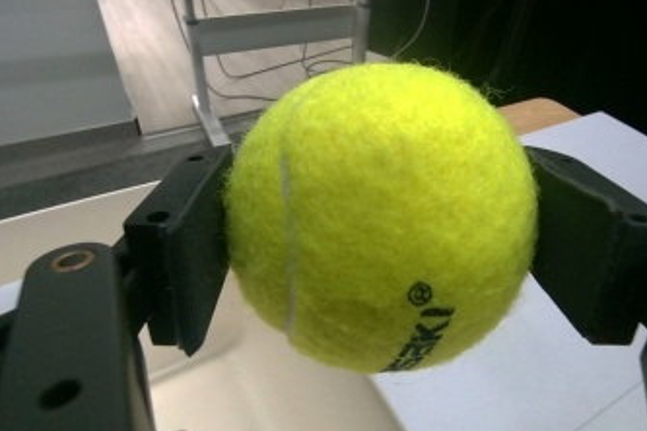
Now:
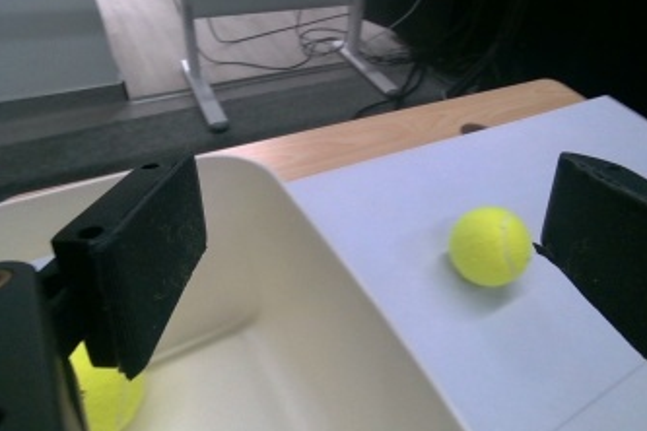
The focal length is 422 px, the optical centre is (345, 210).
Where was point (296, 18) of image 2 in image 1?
[302, 52]
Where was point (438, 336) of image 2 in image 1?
hidden
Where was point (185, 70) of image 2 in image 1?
[195, 105]
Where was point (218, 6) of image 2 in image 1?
[226, 44]
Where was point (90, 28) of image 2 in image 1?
[104, 69]
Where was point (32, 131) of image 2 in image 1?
[48, 168]
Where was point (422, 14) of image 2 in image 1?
[424, 42]
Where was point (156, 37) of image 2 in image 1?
[168, 76]
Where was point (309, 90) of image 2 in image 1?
hidden
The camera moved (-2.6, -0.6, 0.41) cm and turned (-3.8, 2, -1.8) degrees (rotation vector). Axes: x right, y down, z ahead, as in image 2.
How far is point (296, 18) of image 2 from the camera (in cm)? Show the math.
Same point in image 1: (302, 52)
Lens distortion: small
With the camera's turn undone = (302, 52) rotated by (3.8, -2, 1.8) degrees = (291, 17)
Parallax in x = 291 - 296 = -5 px, too small to triangulate
Estimated depth ≈ 239.5 cm
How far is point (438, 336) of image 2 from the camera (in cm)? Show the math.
Same point in image 1: hidden, so can't triangulate
Estimated depth ≈ 31.5 cm
